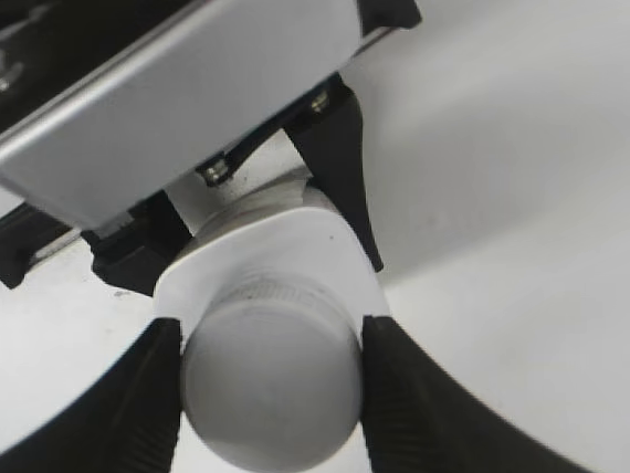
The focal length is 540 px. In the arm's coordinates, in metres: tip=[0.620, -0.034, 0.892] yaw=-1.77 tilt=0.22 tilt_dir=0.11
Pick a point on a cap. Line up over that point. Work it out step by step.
Cap: pixel (270, 387)
Spot straight below the gripper: (273, 358)
Error right in the image ~ -0.001 m
Error up in the image ~ 0.000 m
Image right, in the arm's axes = (cos(yaw), sin(yaw)) = (cos(-1.77), sin(-1.77)) = (-0.198, -0.980)
Image up, in the arm's axes = (-sin(yaw), cos(yaw)) = (0.980, -0.198)
Move = error right * image right + error up * image up = -0.001 * (-0.198, -0.980) + 0.000 * (0.980, -0.198) = (0.000, 0.001) m
Goal = tip + move = (0.620, -0.034) + (0.000, 0.001) = (0.620, -0.033) m
Distance to move = sqrt(0.000**2 + 0.001**2) = 0.001 m
Lined up before moving (within 0.02 m)? 0.001 < 0.02, so yes
